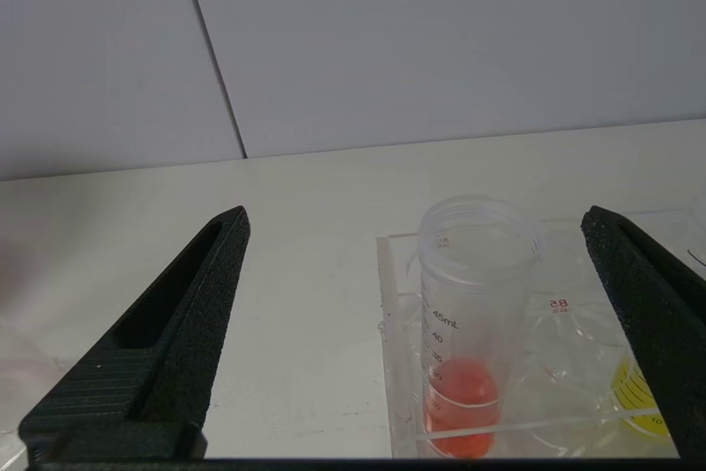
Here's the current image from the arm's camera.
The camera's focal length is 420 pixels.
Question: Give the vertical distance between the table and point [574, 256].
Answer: 0.0 centimetres.

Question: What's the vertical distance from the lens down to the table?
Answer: 20.3 centimetres.

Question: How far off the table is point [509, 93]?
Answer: 3.7 centimetres.

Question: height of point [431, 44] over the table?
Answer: 8.0 centimetres.

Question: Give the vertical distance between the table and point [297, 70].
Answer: 6.9 centimetres.

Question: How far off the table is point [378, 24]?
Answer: 9.6 centimetres.

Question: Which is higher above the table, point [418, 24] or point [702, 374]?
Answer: Point [702, 374].

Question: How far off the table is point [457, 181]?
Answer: 0.0 centimetres.

